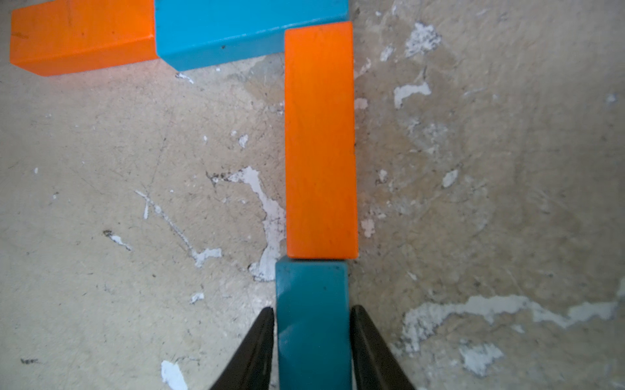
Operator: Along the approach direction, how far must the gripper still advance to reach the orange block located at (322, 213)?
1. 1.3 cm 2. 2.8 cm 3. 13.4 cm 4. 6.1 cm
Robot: 1
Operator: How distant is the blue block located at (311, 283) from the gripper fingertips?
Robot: 2.1 cm
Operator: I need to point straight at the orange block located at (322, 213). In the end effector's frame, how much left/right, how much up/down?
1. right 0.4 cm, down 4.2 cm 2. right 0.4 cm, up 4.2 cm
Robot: 2
